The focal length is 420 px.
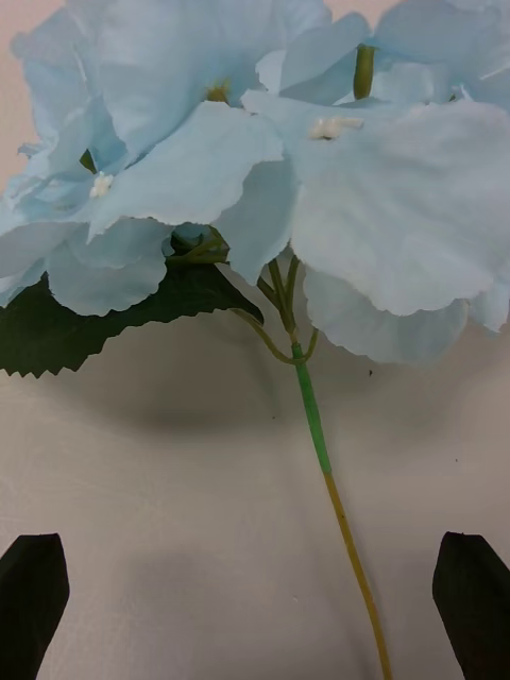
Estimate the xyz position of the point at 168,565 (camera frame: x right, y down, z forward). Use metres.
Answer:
(-0.030, 0.081, 0.149)

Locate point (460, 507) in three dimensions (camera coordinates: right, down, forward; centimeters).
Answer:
(8.0, 6.4, 15.8)

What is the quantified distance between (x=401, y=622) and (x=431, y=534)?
0.03m

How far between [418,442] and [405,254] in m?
0.11

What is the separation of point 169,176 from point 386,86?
5.4 cm

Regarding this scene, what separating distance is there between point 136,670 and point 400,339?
145mm

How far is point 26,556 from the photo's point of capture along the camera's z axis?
9.1cm

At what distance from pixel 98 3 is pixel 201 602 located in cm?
17.1

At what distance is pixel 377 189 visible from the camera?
0.07m

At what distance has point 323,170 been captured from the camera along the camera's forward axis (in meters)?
0.07

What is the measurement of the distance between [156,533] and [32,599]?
0.06 m

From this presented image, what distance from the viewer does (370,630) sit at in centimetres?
14.9

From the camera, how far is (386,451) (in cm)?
16.0

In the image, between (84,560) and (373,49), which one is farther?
(84,560)

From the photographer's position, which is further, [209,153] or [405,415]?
[405,415]

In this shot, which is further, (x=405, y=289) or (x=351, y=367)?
(x=351, y=367)

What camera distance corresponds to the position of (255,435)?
158mm

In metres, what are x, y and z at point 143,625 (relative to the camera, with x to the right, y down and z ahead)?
(-0.038, 0.100, 0.145)

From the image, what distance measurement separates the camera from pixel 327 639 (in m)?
0.15

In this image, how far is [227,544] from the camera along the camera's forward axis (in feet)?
0.50

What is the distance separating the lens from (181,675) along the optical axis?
143 millimetres
